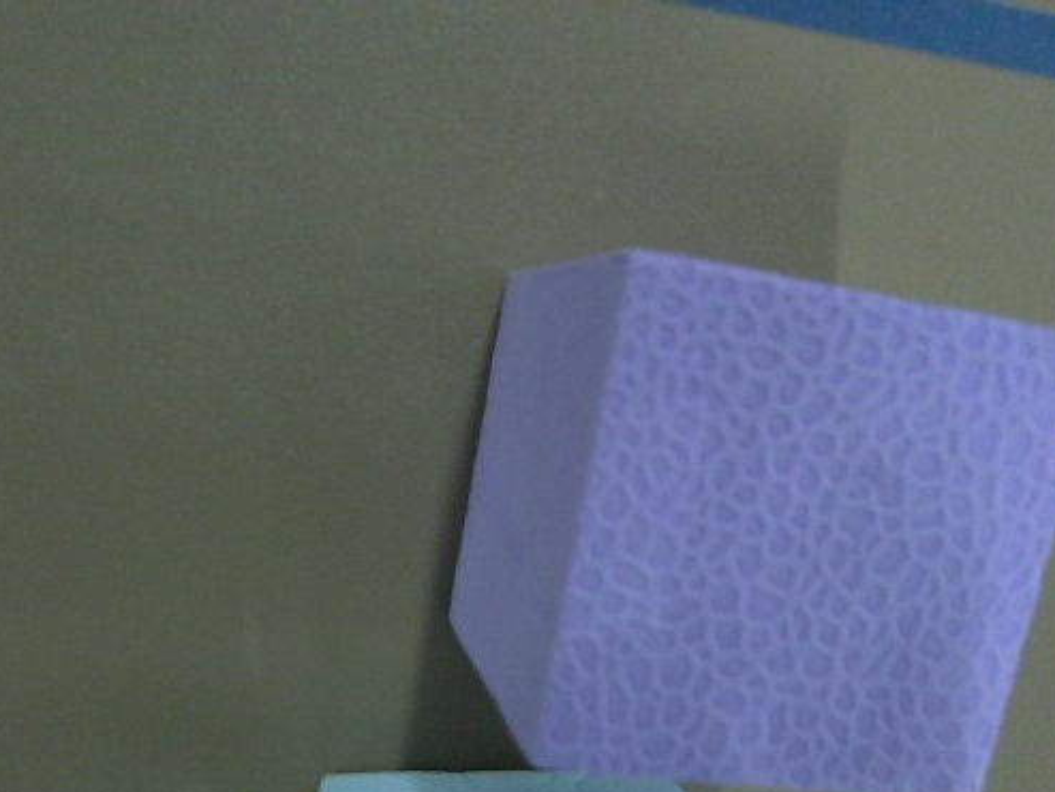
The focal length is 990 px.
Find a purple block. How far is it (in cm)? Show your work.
Pixel: (765, 508)
Endpoints: (717, 782), (811, 283)
Apparent size = sqrt((811 - 717)**2 + (782 - 283)**2) = 508 px
True size ~ 5.9 cm
Depth = focal length * true size / apparent size = 990 * 5.9 / 508 = 11.5 cm
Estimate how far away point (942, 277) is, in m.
0.176
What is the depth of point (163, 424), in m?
0.160
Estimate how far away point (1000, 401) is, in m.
0.115
